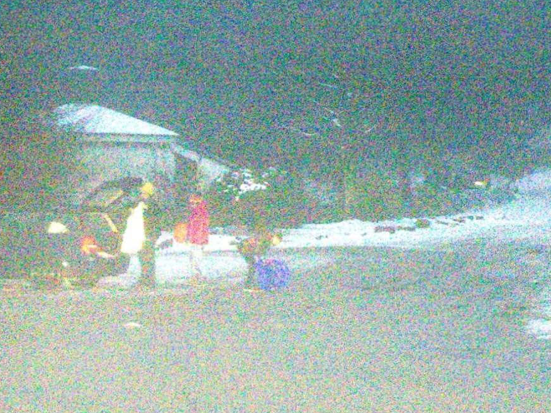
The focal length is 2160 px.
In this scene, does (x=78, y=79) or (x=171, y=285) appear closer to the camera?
(x=171, y=285)

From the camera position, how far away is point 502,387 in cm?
1754

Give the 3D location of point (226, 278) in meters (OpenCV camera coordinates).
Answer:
(-0.84, 1.22, 36.84)

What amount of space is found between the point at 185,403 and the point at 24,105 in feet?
88.6

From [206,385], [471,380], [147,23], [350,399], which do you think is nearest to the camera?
[350,399]

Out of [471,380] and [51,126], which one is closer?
[471,380]

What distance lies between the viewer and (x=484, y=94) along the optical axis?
67.5m

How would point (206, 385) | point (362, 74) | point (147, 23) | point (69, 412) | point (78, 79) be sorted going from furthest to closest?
point (362, 74) > point (78, 79) > point (147, 23) > point (206, 385) > point (69, 412)

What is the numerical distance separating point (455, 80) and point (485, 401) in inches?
2012

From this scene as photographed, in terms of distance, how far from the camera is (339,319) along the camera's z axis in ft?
94.5

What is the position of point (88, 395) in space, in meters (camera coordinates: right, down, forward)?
(-1.43, 1.44, 16.47)

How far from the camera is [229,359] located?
67.6ft

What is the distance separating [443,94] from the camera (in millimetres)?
66781

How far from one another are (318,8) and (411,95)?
13.9 ft

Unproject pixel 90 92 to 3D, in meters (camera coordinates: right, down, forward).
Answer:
(-3.91, -2.40, 45.66)

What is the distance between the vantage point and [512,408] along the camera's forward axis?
1559 centimetres

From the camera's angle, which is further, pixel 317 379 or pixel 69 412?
pixel 317 379

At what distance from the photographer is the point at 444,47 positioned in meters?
65.5

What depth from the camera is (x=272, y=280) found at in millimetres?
35493

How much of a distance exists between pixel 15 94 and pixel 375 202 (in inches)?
1077

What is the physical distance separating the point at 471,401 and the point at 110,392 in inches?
109

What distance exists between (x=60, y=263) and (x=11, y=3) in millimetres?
7188

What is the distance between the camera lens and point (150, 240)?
118ft
